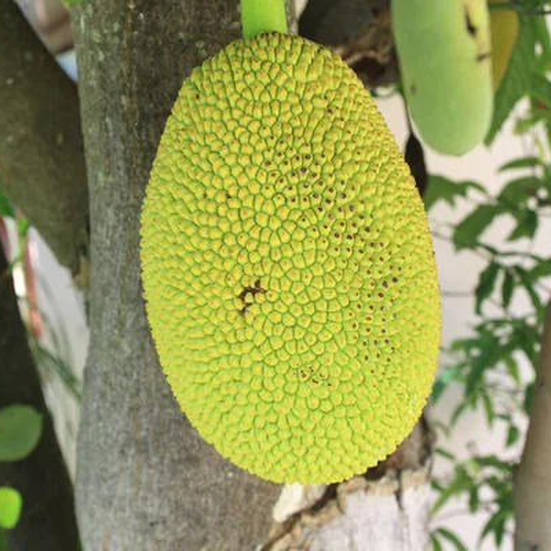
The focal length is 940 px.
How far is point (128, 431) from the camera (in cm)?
70.6
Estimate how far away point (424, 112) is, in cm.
74.8
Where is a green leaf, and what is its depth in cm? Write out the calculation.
Position in the image: (514, 80)
Edge pixels: (489, 145), (532, 28)
Apparent span = sqrt((532 - 489)^2 + (145 - 28)^2) = 125 px
Real span: about 12.9 cm
Depth = focal length * real span / apparent span = 940 * 12.9 / 125 = 97.0 cm
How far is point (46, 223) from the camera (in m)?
0.856
